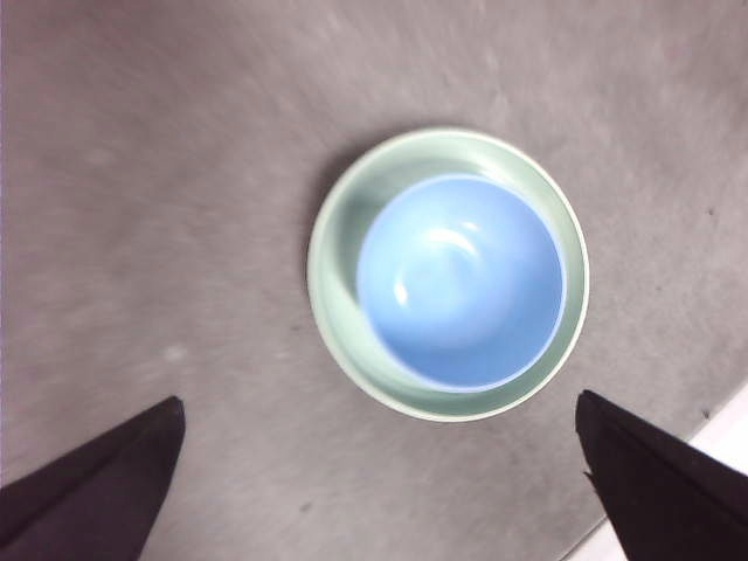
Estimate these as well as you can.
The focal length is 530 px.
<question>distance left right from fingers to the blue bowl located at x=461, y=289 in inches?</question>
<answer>right 2.2 inches</answer>
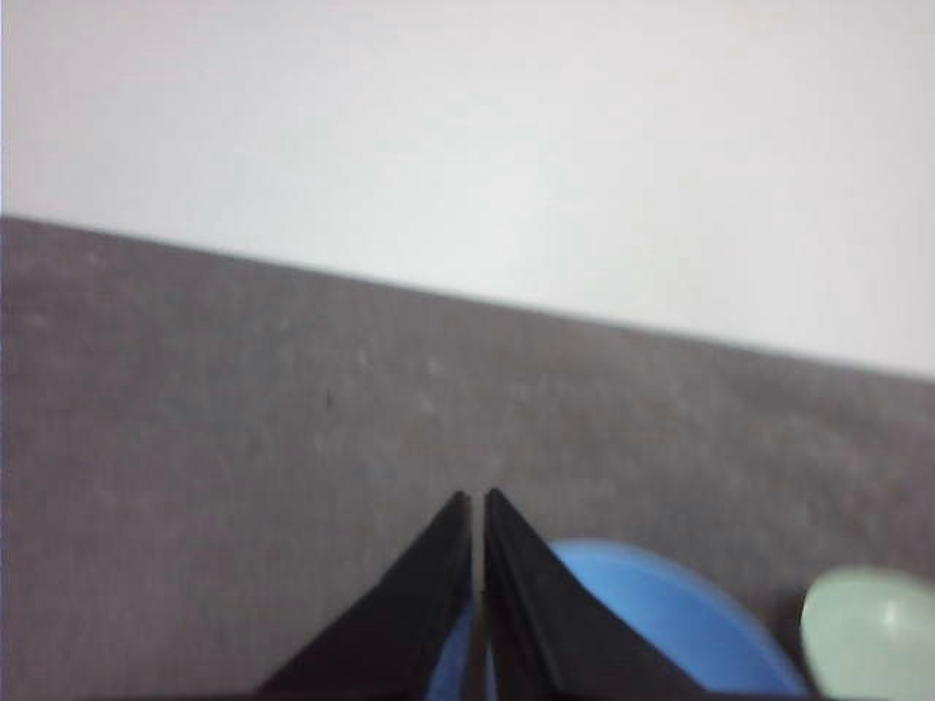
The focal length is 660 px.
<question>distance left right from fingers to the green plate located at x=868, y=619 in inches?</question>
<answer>right 9.4 inches</answer>
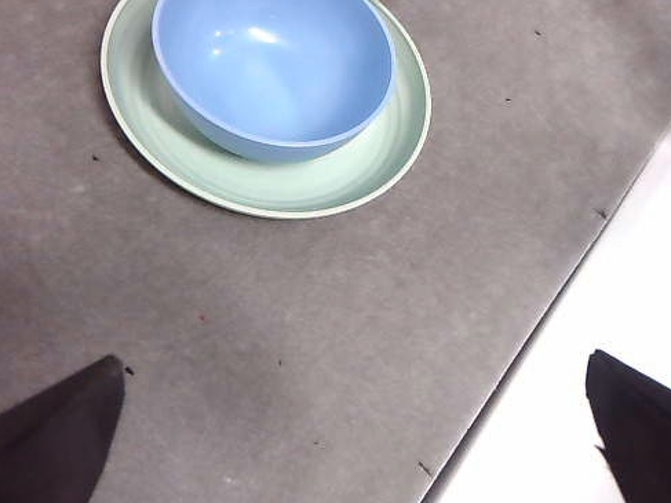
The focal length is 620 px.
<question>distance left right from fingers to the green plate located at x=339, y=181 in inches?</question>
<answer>left 0.5 inches</answer>
